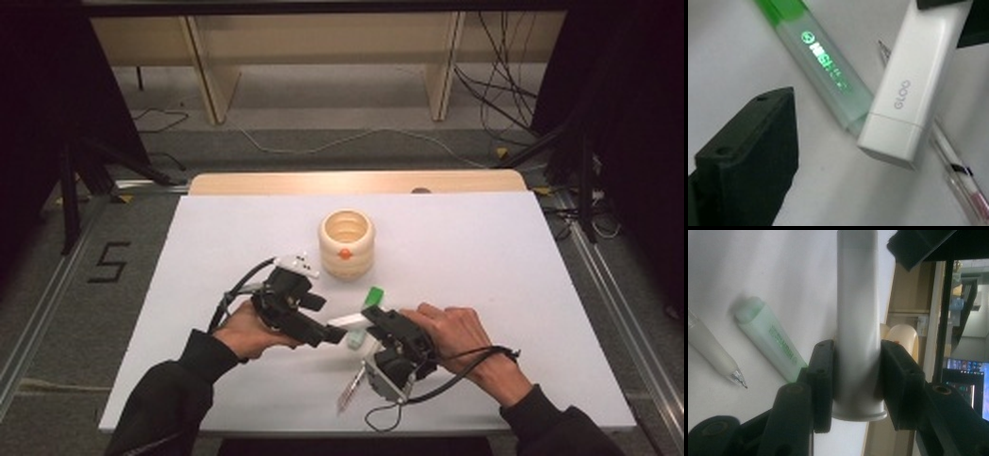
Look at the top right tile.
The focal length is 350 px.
the glue stick near (908, 84) or the surface at (861, 207) nearer to camera
Tell me briefly.
The glue stick near (908, 84) is closer.
From this vantage point, how far off is the surface at (724, 68)? Tell me briefly.
Roughly 8.3 inches from the viewpoint.
Guess how far the surface at (719, 15) is from the lens. Tell me briefly.
Close to 8.8 inches.
what depth is the surface at (709, 160) at
Tell me briefly.
The depth is 2.8 inches.
Estimate the distance from the camera to the surface at (863, 177). Tell me briefly.
7.9 inches.
